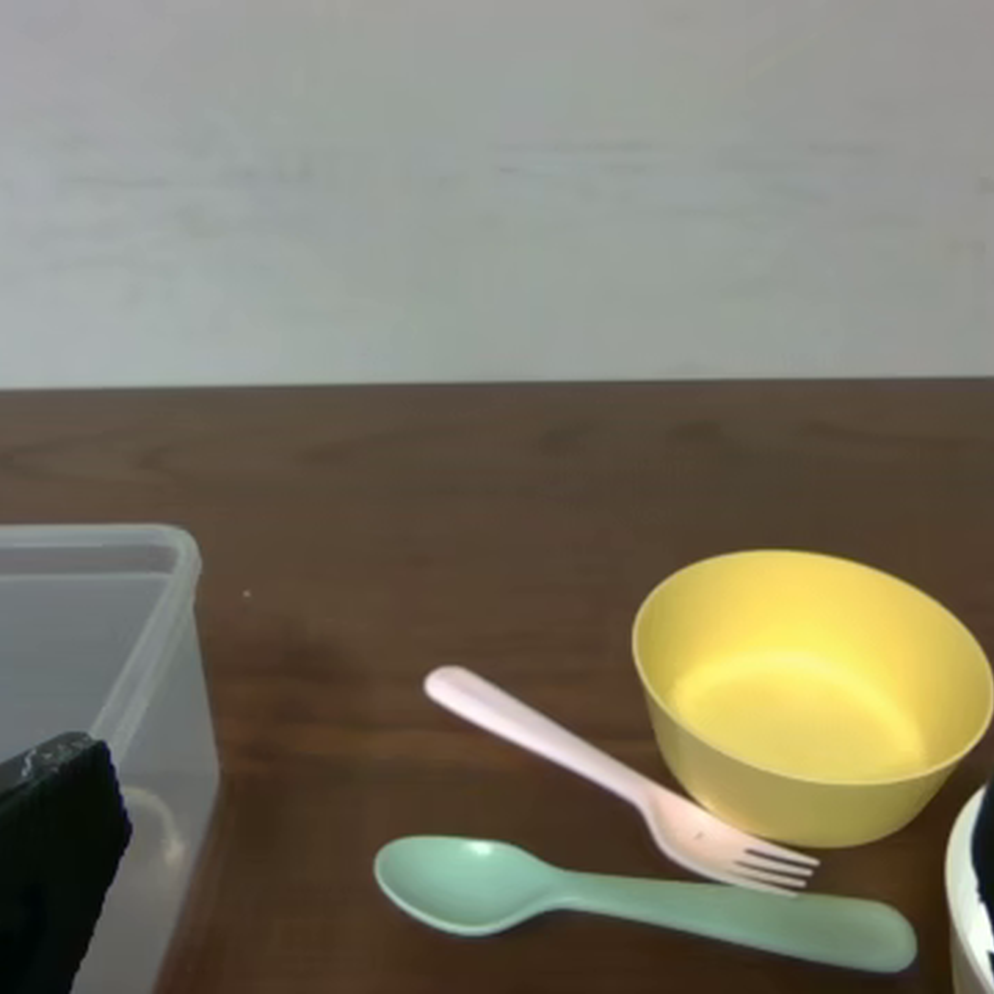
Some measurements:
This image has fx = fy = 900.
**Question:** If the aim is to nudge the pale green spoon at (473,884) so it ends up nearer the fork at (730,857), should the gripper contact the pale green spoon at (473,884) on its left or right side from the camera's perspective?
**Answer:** Left.

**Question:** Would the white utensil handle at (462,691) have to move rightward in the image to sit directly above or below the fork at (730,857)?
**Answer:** Yes.

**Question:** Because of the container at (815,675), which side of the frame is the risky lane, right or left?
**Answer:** Right.

